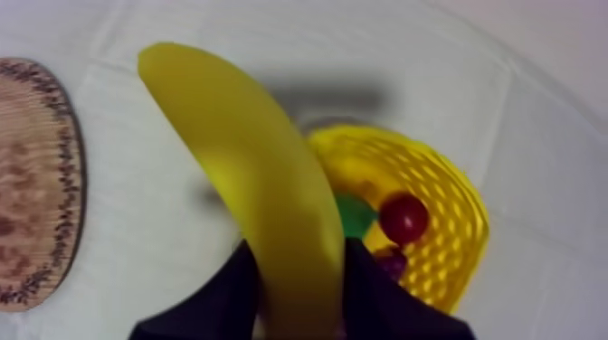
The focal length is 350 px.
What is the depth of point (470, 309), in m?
0.362
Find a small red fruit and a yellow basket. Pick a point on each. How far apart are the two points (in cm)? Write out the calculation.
Small red fruit: at (403, 213), depth ≈ 30.8 cm
Yellow basket: at (378, 165), depth ≈ 31.5 cm
Gap across the image ≈ 4.9 cm
Depth gap = 31.5 - 30.8 = 0.7 cm
Straight-line distance = sqrt(gap across the image^2 + depth gap^2) = sqrt(4.9^2 + 0.7^2) = 4.9 cm
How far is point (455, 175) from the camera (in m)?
0.253
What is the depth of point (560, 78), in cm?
37.2
